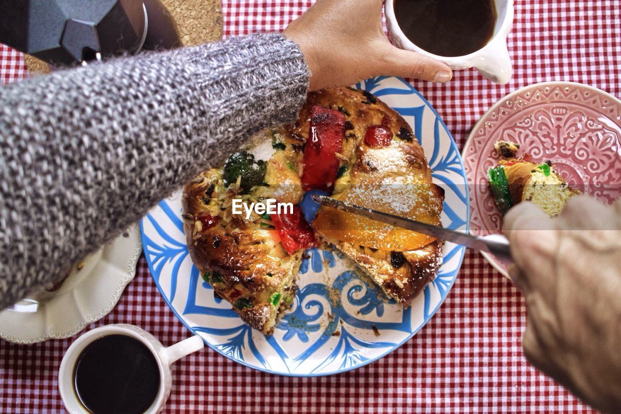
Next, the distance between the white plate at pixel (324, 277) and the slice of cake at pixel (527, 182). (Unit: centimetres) Close to 21.6 cm.
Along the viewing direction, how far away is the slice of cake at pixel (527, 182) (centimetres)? Approximately 65.2 cm.
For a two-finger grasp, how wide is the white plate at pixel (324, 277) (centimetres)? Maybe 29.2 cm.
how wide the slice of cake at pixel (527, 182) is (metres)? Somewhere near 0.057 m.
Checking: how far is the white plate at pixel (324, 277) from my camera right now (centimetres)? Depth: 68.4 cm.
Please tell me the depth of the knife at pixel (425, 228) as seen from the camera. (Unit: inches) Depth: 21.4 in.
